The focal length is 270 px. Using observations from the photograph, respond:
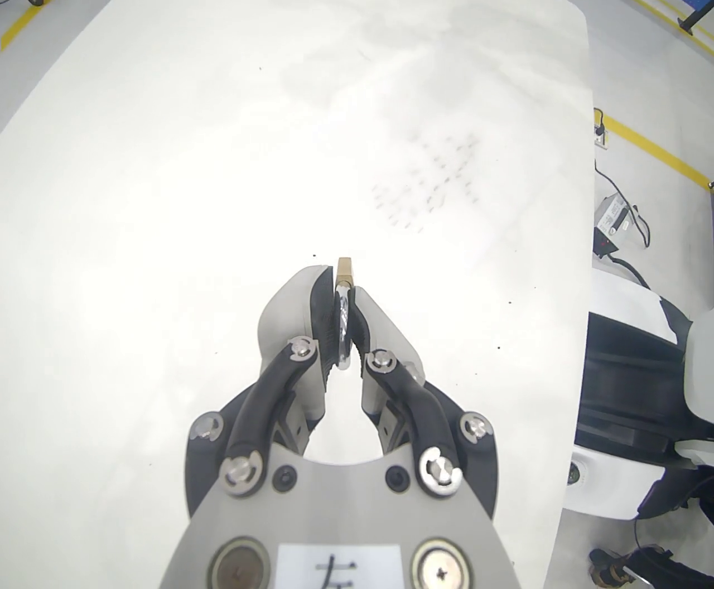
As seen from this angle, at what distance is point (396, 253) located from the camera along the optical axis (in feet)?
0.776

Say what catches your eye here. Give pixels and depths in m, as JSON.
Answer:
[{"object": "lock", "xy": [343, 270], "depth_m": 0.134}, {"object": "white table", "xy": [166, 195], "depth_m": 0.216}]

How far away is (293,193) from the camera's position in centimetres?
23.3

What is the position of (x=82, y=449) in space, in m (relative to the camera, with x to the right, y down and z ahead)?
(-0.189, 0.110, 0.174)

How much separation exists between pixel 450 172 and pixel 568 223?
0.148 meters

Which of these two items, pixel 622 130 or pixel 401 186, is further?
pixel 622 130

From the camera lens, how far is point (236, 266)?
0.703 feet

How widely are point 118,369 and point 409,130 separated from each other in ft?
1.071

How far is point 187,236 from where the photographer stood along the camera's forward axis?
213mm

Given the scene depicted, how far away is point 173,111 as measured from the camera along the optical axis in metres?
0.231

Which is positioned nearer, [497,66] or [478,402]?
[478,402]

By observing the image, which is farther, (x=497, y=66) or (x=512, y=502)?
(x=497, y=66)

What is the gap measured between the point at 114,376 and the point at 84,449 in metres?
0.055

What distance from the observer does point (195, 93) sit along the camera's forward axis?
0.780ft

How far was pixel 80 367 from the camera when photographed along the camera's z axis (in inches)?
7.22

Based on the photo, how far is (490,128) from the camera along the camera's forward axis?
27.8 cm

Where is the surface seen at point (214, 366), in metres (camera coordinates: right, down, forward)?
(-0.100, 0.053, 0.199)

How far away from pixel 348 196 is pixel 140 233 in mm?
175
